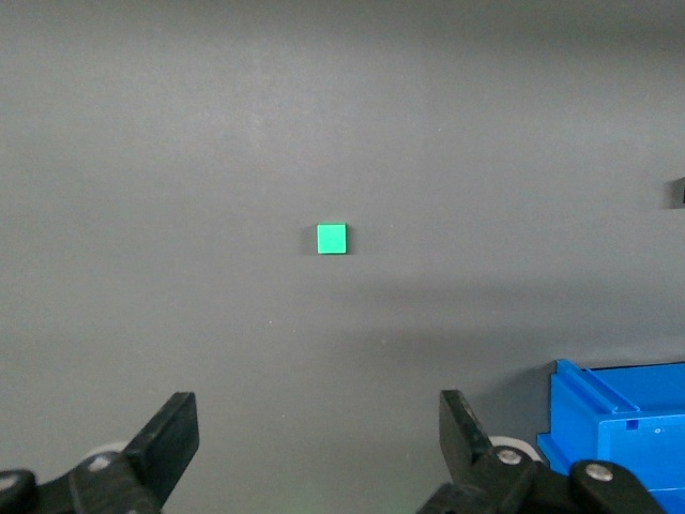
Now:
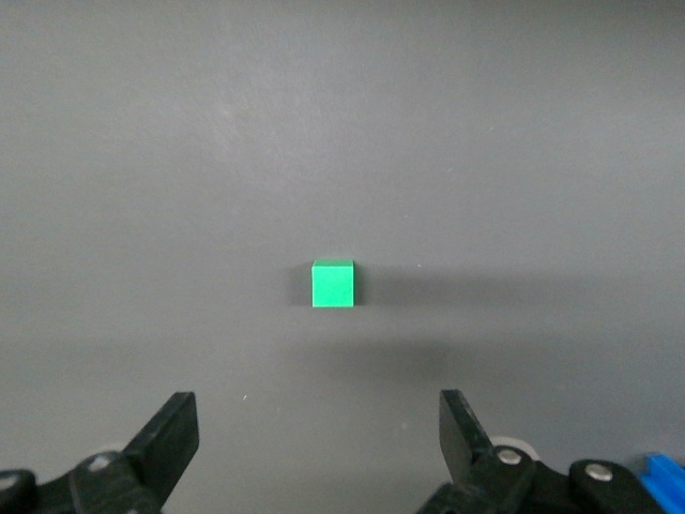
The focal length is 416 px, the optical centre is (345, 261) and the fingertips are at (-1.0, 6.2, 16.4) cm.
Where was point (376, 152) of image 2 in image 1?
[360, 147]
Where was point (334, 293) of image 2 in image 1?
[332, 243]
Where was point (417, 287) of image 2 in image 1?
[391, 240]
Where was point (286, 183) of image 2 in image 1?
[298, 169]
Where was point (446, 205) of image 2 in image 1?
[410, 183]
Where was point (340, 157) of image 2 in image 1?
[336, 151]
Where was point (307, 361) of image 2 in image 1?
[314, 294]
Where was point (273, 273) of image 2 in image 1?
[290, 232]
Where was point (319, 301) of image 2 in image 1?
[322, 249]
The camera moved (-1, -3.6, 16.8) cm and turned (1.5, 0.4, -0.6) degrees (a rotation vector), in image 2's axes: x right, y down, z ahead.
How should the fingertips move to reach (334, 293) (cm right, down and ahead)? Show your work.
Same point in image 1: (332, 243)
Lens distortion: small
Corrected for the turn = (332, 243) rotated by (-1.5, -0.4, 0.6) degrees = (329, 254)
Shift in y = 254 − 293 = -39 px
Pixels from centre = 254 − 261 = -7 px
Depth = (focal length × move down − pixels from centre × move ahead) / shift = (416 × (-3.6) − (-7) × 16.8) / (-39) = (-1497.6 − (-117.6)) / (-39) = -1380 / (-39) = 35.4 cm
Right of the camera = (x − centre x) × depth / focal length = (334 − 345) × 35.4 / 416 = -0.9 cm
Down from the camera = (y − centre y) × depth / focal length = (293 − 261) × 35.4 / 416 = 2.7 cm
Offset = (right, down, depth) − fingertips = (-0.9, 2.7, 35.4) − (-1.0, 6.2, 16.4) = (0.1, -3.5, 19.0) cm
Between the fingers? no
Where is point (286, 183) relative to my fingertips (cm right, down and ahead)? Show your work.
Same point in image 1: (298, 169)
Lens distortion: small, but the shift is too small to rely on once the turn is undone
Depth by eye ≈ 36.8 cm
Right of the camera = (x − centre x) × depth / focal length = (286 − 345) × 36.8 / 416 = -5.2 cm
Down from the camera = (y − centre y) × depth / focal length = (183 − 261) × 36.8 / 416 = -6.9 cm
Offset = (right, down, depth) − fingertips = (-5.2, -6.9, 36.8) − (-1.0, 6.2, 16.4) = (-4.2, -13.1, 20.4) cm
Between the fingers? no
